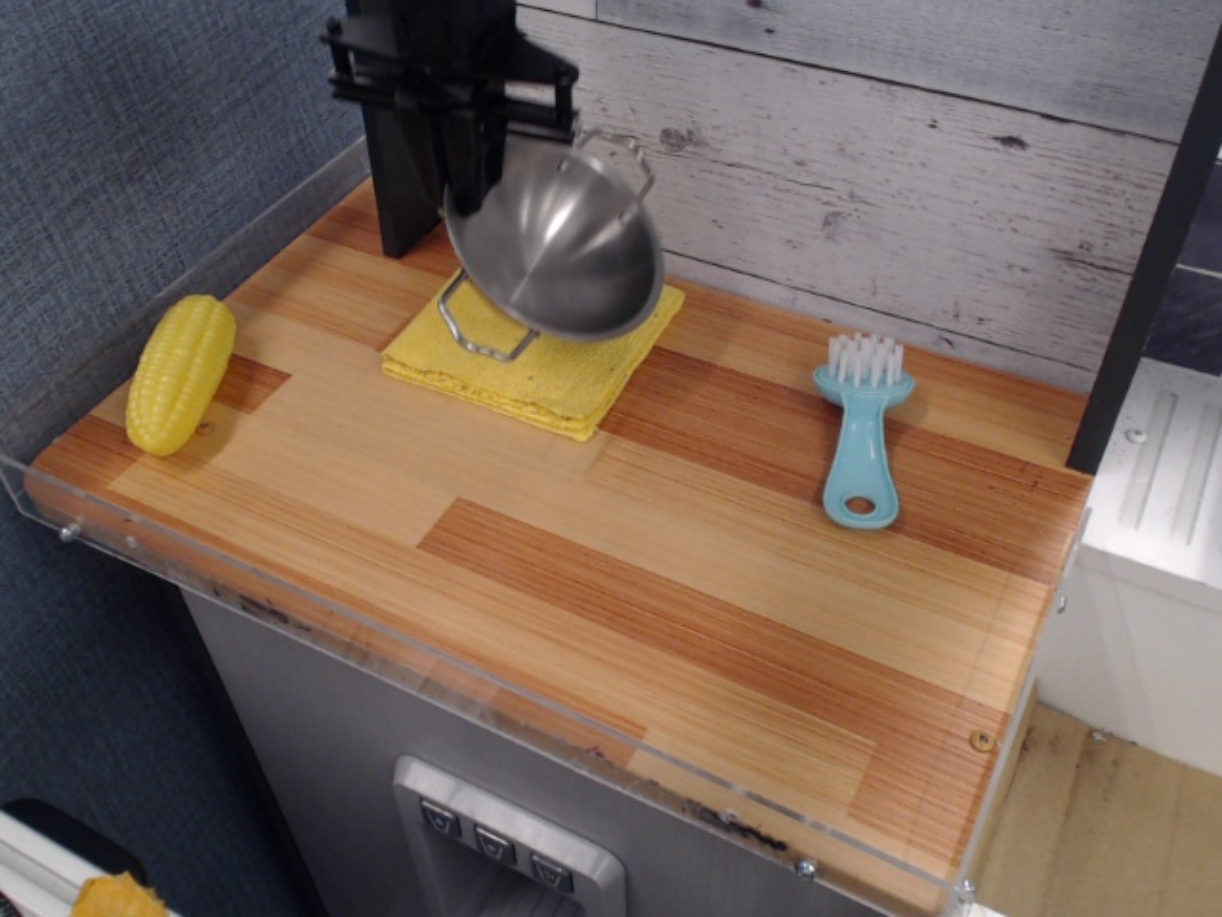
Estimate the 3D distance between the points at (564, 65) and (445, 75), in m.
0.043
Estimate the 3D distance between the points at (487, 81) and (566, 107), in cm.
3.0
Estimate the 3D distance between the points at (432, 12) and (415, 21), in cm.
0.9
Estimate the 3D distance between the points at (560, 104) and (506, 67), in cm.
2.3
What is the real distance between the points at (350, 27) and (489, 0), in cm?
5.8
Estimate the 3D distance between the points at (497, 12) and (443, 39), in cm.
3.1
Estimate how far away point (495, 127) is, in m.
0.443
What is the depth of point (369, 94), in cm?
45.3
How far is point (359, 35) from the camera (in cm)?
43.9
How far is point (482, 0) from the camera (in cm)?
41.8
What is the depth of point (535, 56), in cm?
42.6
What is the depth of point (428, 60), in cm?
42.2
